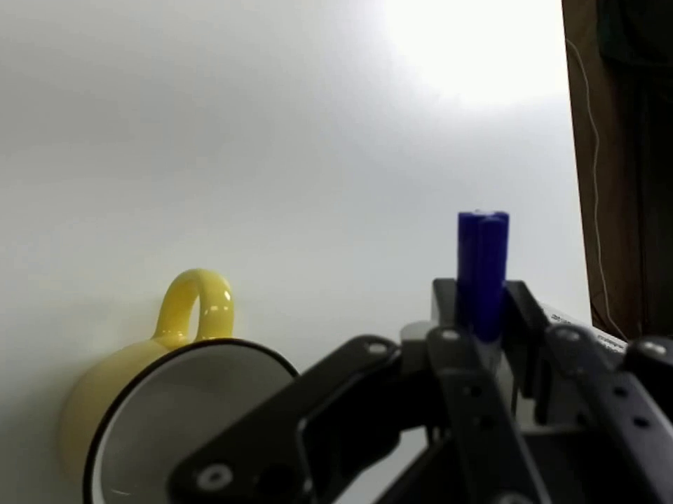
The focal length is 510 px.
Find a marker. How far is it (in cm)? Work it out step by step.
Pixel: (484, 255)
Endpoints: (481, 340), (483, 213)
Span in pixels = √((483 − 481)² + (340 − 213)²) = 127 px
Physical span ≈ 3.7 cm
Distance = focal length × physical span ÷ span in pixels = 510 × 3.7 ÷ 127 = 14.9 cm
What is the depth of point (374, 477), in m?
0.377
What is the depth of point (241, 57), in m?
0.325
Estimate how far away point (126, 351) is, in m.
0.251
